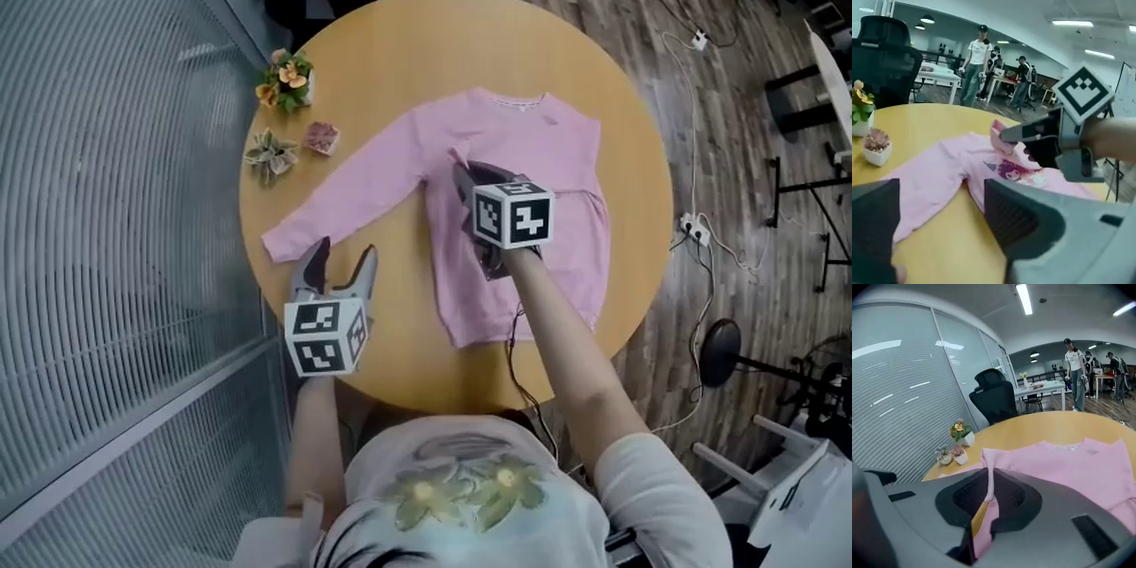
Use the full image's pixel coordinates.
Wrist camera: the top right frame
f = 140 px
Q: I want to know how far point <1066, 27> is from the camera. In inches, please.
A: about 173.8 inches
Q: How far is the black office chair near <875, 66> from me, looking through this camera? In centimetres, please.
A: about 48.6 centimetres
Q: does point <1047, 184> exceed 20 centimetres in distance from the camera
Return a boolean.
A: true
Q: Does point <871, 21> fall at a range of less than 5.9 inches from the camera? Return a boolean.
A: false
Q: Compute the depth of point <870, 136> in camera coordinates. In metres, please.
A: about 0.226 metres
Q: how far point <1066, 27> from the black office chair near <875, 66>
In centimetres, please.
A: about 647.8 centimetres
